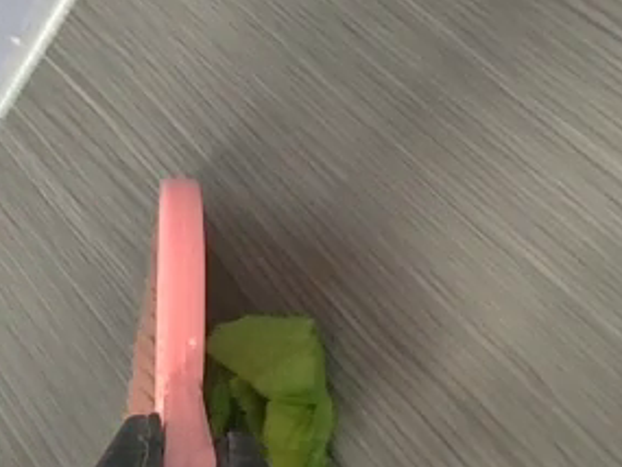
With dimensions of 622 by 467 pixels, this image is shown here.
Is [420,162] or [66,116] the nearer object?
[420,162]

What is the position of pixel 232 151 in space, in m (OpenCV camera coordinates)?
(-0.026, -0.027, 0.287)

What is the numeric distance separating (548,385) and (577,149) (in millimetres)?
60

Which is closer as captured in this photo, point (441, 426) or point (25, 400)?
point (441, 426)

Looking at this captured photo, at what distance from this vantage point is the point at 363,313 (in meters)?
0.254

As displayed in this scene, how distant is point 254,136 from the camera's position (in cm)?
28.4

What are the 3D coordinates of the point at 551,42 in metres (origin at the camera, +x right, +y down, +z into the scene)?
(0.062, -0.049, 0.239)

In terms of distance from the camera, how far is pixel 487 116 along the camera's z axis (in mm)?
245

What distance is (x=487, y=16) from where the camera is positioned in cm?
25.0

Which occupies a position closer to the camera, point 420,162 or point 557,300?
point 557,300

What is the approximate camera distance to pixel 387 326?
0.249 metres

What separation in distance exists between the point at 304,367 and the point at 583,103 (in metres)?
0.101

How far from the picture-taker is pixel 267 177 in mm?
278

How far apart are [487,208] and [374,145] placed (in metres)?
0.040

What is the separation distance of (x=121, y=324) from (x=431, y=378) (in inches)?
4.65

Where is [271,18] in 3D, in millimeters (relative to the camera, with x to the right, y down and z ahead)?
(-14, -69, 288)

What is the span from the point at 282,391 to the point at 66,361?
109 mm

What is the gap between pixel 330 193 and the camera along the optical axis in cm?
26.5

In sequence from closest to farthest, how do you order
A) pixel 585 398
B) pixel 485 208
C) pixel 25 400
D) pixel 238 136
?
pixel 585 398
pixel 485 208
pixel 238 136
pixel 25 400

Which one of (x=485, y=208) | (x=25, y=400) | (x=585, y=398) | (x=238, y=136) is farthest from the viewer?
(x=25, y=400)

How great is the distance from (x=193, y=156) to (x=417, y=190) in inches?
3.33

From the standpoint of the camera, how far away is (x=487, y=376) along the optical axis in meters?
0.232

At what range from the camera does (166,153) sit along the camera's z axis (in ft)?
0.991
